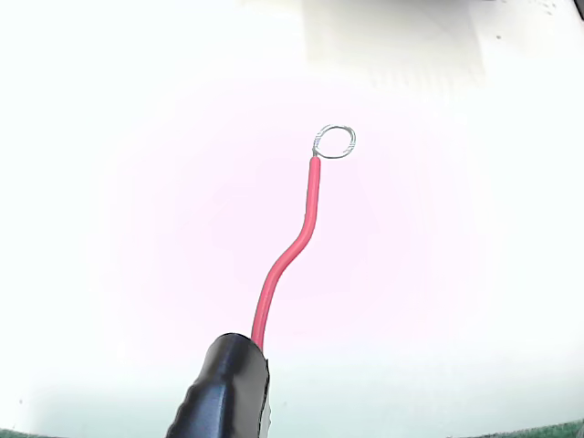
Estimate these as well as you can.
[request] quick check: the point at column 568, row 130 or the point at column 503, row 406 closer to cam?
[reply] The point at column 503, row 406.
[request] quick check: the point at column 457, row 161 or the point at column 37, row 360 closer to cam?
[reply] The point at column 37, row 360.
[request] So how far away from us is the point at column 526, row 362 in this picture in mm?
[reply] About 228 millimetres.
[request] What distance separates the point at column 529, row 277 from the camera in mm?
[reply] About 242 millimetres.
